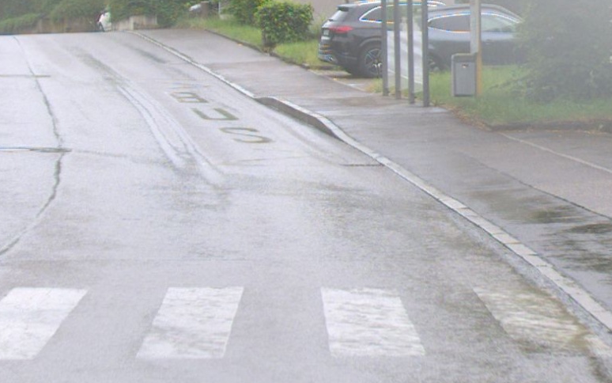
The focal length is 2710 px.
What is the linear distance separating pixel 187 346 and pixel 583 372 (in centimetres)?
228

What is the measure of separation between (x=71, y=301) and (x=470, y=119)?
2325 centimetres

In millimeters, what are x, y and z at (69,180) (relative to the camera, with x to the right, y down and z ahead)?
(-2476, -124, 28595)

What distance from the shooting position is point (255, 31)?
258ft

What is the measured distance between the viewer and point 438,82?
45111mm

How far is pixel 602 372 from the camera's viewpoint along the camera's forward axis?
1307 cm

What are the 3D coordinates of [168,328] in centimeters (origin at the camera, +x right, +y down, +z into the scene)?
(-76, 75, 1509)

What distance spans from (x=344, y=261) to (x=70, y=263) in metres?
1.94

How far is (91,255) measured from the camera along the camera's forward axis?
1976cm

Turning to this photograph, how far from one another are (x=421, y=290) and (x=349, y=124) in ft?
76.0

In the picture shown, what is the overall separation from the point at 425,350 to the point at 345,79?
39.8 metres

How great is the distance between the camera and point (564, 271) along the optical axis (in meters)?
18.3

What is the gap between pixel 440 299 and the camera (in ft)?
54.7

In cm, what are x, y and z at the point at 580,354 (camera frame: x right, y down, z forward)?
(141, 83, 1390)

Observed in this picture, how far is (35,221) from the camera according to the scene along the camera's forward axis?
23.0m

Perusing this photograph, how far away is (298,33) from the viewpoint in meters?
70.5

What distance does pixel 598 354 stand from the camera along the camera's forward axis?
1398cm
